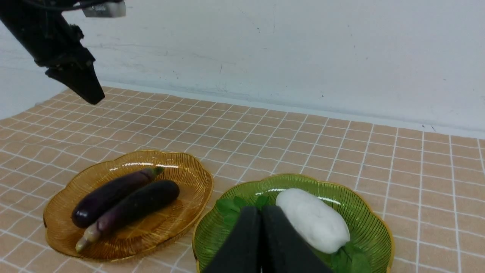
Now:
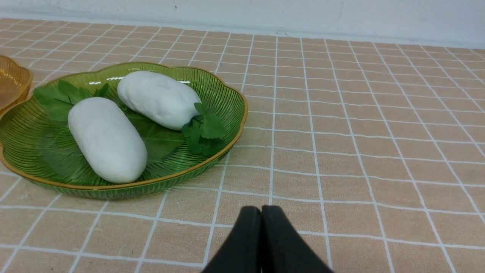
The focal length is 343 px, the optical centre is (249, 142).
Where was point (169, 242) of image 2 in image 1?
out of view
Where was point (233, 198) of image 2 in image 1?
hidden
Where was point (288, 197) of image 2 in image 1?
hidden
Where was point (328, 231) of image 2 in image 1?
out of view
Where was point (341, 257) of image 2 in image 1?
out of view
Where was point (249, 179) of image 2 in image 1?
hidden
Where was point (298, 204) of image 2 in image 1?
hidden
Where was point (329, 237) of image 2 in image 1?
out of view
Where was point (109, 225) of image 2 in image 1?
out of view
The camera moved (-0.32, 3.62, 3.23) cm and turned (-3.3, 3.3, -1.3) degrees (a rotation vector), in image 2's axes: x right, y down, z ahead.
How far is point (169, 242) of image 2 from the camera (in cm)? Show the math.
Match in image 1: out of view, so can't triangulate
Depth ≈ 27.9 cm
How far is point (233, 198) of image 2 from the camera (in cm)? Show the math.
Match in image 1: hidden, so can't triangulate
Depth ≈ 32.3 cm
